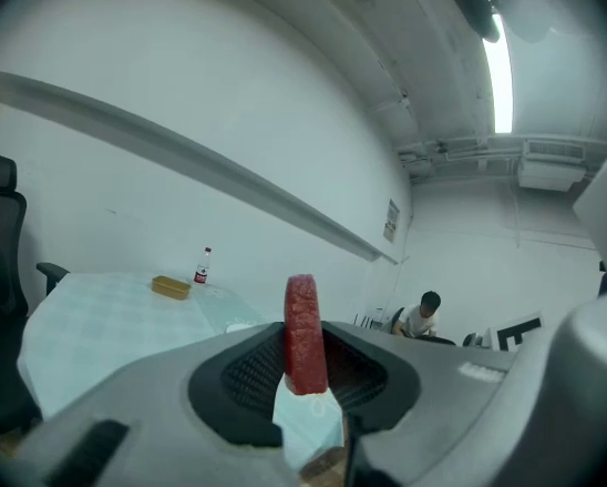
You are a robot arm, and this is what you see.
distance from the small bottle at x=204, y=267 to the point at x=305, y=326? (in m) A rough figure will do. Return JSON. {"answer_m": 0.89}
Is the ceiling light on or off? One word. On
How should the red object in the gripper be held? Gently but firmly, without squeezing hard.
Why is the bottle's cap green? It isn't; the cap is red.
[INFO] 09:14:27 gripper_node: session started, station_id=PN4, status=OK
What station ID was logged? The logged station ID is PN4.
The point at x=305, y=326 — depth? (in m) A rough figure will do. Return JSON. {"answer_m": 0.10}
